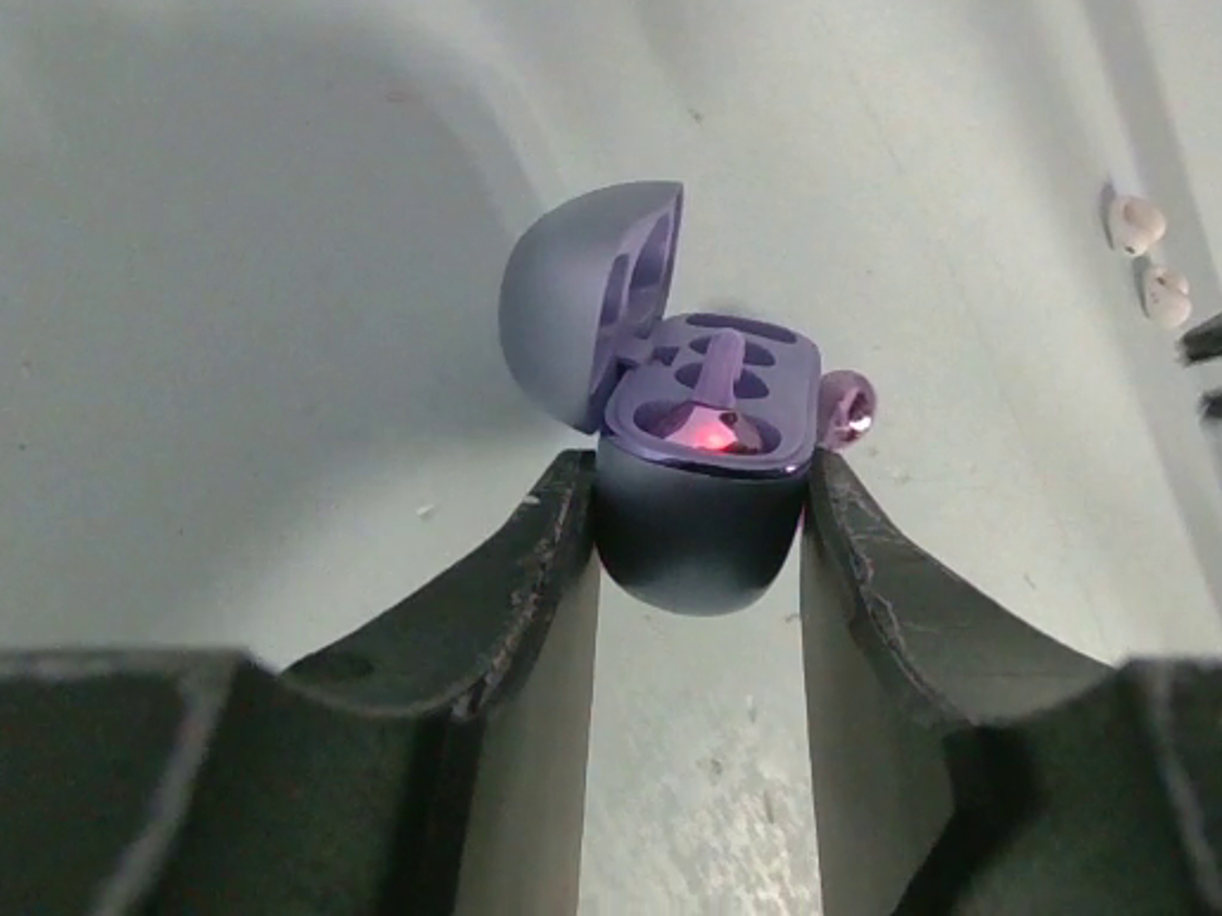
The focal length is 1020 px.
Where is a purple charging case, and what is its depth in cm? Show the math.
Pixel: (689, 387)
Endpoints: (584, 194), (770, 579)
Size in pixels = sqrt((770 - 584)**2 + (579 - 194)**2) = 428 px
Real size ~ 5.5 cm
Distance = focal length * real size / size in pixels = 1020 * 5.5 / 428 = 13.1 cm
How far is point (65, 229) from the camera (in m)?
0.123
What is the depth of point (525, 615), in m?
0.086
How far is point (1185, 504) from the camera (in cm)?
40.4
